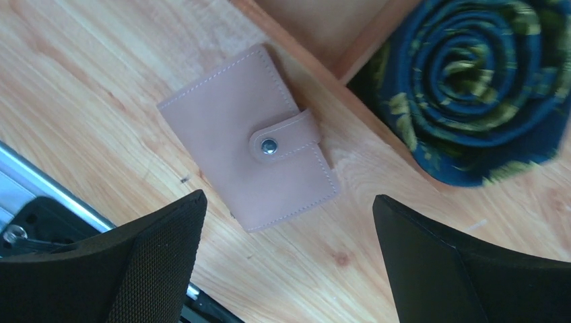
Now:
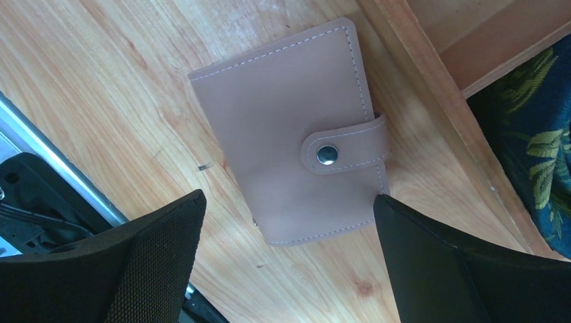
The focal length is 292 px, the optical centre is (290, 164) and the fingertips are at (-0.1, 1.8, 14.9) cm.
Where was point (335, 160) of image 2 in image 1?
[276, 149]
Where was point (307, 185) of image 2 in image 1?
[263, 174]
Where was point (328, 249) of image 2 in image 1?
[301, 229]
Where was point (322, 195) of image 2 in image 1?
[276, 180]
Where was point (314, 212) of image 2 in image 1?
[275, 196]
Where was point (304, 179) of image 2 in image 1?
[258, 169]
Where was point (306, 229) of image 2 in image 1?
[274, 212]
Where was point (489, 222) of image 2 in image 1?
[423, 178]
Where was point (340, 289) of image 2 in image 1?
[321, 264]
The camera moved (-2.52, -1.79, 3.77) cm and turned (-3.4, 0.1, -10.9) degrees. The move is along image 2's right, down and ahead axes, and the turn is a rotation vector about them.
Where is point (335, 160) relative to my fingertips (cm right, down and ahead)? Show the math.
Same point in image 1: (276, 149)
Lens distortion: small
With the camera's turn undone = (276, 149) rotated by (3.4, -0.1, 10.9) degrees = (280, 129)
Shift in x = 280 - 335 = -55 px
Pixels from centre = 280 - 290 = -10 px
Depth = (focal length * move right - pixels from centre * move ahead) / shift = (292 * (-2.52) - (-10) * 3.77) / (-55) = (-735.84 - (-37.7)) / (-55) = -698.14 / (-55) = 12.7 cm
Right of the camera = (x - centre x) * depth / focal length = (335 - 290) * 12.7 / 292 = 2.0 cm
Down from the camera = (y - centre y) * depth / focal length = (160 - 164) * 12.7 / 292 = -0.2 cm
Offset = (right, down, depth) - fingertips = (2.0, -0.2, 12.7) - (-0.1, 1.8, 14.9) = (2.1, -2.0, -2.2) cm
If I closed now, would that point be between the fingertips? no
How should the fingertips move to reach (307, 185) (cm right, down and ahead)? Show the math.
Same point in image 1: (263, 174)
Lens distortion: small
With the camera's turn undone = (263, 174) rotated by (3.4, -0.1, 10.9) degrees = (263, 151)
Shift in x = 263 - 307 = -44 px
Pixels from centre = 263 - 290 = -27 px
Depth = (focal length * move right - pixels from centre * move ahead) / shift = (292 * (-2.52) - (-27) * 3.77) / (-44) = (-735.84 - (-101.79)) / (-44) = -634.05 / (-44) = 14.4 cm
Right of the camera = (x - centre x) * depth / focal length = (307 - 290) * 14.4 / 292 = 0.8 cm
Down from the camera = (y - centre y) * depth / focal length = (185 - 164) * 14.4 / 292 = 1.0 cm
Offset = (right, down, depth) - fingertips = (0.8, 1.0, 14.4) - (-0.1, 1.8, 14.9) = (0.9, -0.8, -0.5) cm
If I closed now, would that point be between the fingertips? yes
